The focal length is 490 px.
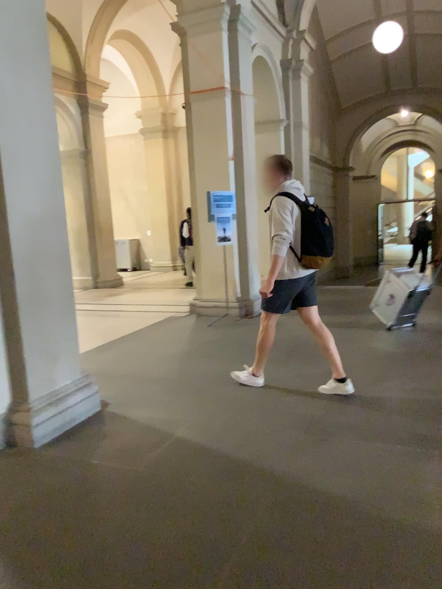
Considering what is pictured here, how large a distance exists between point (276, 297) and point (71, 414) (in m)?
1.77

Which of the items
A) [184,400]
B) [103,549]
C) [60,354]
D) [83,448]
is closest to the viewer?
[103,549]

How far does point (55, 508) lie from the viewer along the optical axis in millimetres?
2490

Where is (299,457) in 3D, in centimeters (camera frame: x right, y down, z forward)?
(45, 97, 287)

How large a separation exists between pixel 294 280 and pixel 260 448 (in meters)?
1.33

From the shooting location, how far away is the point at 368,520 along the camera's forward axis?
226 centimetres

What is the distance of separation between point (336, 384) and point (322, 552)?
188 centimetres

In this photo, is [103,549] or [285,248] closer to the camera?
[103,549]

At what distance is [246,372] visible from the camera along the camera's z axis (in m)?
4.22

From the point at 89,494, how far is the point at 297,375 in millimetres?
2294

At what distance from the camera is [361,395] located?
379 centimetres

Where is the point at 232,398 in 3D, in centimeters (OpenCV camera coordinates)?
(8, 84, 390)

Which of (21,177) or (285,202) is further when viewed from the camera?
(285,202)

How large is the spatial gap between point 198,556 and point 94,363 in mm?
3094

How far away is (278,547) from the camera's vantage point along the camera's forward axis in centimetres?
211

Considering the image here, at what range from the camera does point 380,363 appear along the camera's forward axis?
14.9ft

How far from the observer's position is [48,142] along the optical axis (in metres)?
3.33

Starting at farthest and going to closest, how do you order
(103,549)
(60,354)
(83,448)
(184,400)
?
1. (184,400)
2. (60,354)
3. (83,448)
4. (103,549)

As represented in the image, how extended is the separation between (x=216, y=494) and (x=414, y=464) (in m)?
1.12

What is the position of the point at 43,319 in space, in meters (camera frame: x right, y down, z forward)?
(-1.24, 0.19, 3.41)

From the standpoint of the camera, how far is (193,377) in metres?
4.45

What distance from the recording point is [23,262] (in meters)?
3.20

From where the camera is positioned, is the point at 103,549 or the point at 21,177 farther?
the point at 21,177
